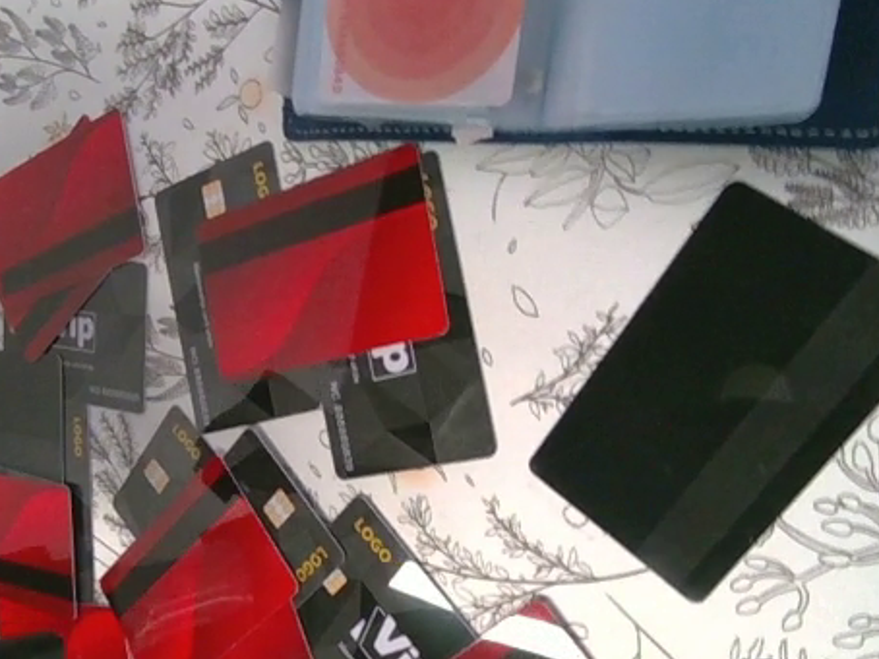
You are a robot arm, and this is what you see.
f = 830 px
Question: If a grasp were aimed at the exact centre of this view, on which side of the gripper would the plain black card @ column 779, row 330 be, left or right?
(A) left
(B) right
Answer: (B) right

Question: Suppose the plain black card @ column 779, row 330 moved straight down the image without any sideways drift. Would it end up in the right half of the frame?
(A) no
(B) yes
Answer: (B) yes

